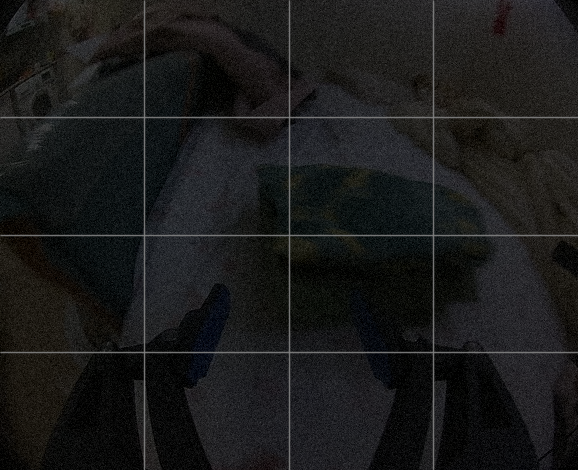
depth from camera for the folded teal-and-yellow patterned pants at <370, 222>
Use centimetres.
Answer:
21.1 cm
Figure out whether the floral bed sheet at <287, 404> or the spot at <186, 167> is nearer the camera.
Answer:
the floral bed sheet at <287, 404>
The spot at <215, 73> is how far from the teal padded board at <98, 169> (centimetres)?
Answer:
59.8 cm
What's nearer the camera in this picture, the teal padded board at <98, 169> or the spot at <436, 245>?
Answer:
the teal padded board at <98, 169>
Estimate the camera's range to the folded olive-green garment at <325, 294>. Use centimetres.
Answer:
20.8 cm
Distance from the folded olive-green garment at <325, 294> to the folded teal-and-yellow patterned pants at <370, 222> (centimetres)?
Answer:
8.0 cm
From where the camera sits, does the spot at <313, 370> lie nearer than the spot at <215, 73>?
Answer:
yes
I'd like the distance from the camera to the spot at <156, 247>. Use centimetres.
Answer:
25.0 cm
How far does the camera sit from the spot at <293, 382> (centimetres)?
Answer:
21.3 cm
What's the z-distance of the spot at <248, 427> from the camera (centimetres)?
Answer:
17.2 cm
